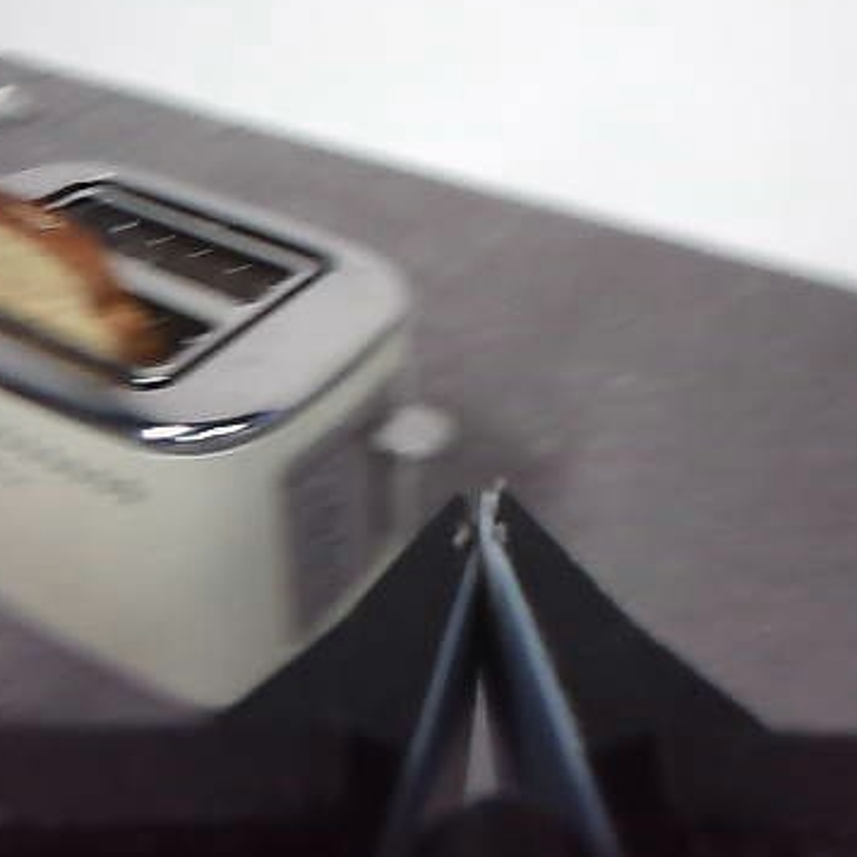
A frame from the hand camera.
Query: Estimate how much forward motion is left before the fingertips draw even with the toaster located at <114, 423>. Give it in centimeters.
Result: approx. 26.3 centimeters
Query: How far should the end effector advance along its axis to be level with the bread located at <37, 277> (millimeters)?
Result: approx. 309 millimeters
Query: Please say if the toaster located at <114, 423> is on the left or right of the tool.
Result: left
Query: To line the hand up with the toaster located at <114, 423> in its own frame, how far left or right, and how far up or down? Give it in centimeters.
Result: left by 14.0 centimeters; down by 11.6 centimeters
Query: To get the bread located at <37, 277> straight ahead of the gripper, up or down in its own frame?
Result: down
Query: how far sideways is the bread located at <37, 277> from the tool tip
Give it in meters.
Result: left by 0.179 meters
